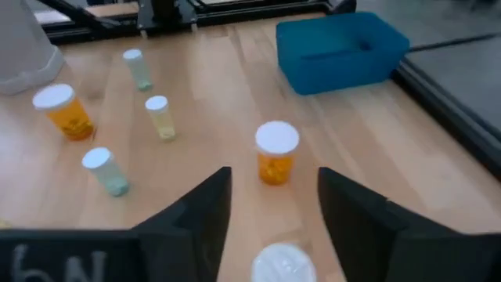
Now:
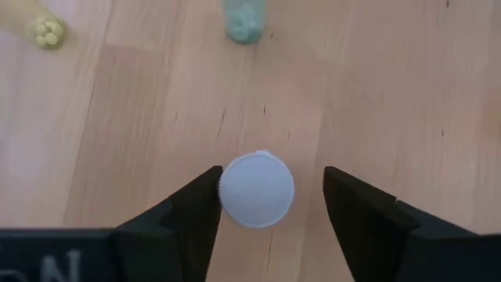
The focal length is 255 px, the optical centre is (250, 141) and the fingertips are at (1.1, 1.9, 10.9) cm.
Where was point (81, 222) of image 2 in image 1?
out of view
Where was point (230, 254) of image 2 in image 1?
out of view
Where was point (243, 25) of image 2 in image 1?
[115, 186]
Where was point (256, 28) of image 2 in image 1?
[123, 186]
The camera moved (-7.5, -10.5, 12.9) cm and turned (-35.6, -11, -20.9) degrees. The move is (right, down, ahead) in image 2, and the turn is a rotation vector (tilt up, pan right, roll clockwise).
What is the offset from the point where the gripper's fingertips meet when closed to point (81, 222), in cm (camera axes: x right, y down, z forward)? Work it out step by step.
Same point in image 1: out of view, so can't triangulate
Depth by eye ≈ 14.3 cm
Right of the camera ≈ -9.6 cm
Down from the camera ≈ 4.7 cm
From the fingertips = (right, down, depth) - fingertips = (-9.6, 4.7, 14.3) - (1.1, 1.9, 10.9) = (-10.7, 2.8, 3.4) cm
Between the fingers? no
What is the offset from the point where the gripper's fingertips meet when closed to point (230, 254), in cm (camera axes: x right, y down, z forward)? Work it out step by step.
Same point in image 1: out of view, so can't triangulate
Depth by eye ≈ 14.0 cm
Right of the camera = (x - centre x) × depth / focal length = (230 - 250) × 14.0 / 255 = -1.1 cm
Down from the camera = (y - centre y) × depth / focal length = (254 - 141) × 14.0 / 255 = 6.2 cm
From the fingertips = (right, down, depth) - fingertips = (-1.1, 6.2, 14.0) - (1.1, 1.9, 10.9) = (-2.2, 4.3, 3.1) cm
Between the fingers? no
